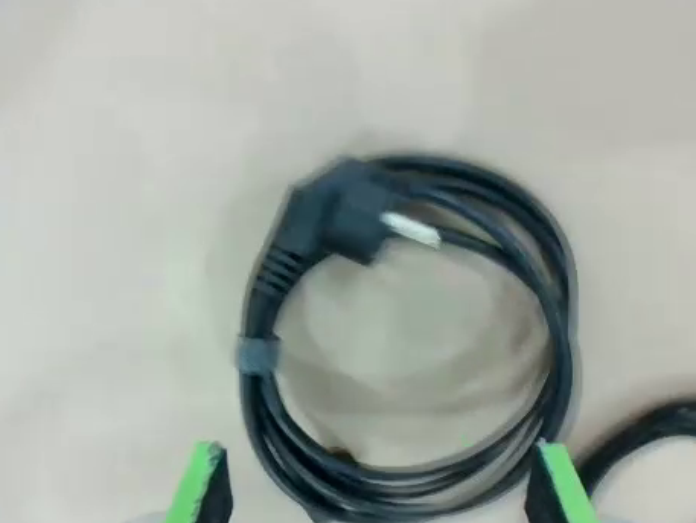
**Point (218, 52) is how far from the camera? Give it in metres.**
0.213 metres.

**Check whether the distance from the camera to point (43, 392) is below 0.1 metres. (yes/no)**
No.

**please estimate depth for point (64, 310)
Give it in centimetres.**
24.0 centimetres.

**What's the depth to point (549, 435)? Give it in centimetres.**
23.4 centimetres.

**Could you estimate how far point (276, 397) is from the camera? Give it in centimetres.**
21.7 centimetres.

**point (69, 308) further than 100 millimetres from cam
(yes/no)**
Yes.

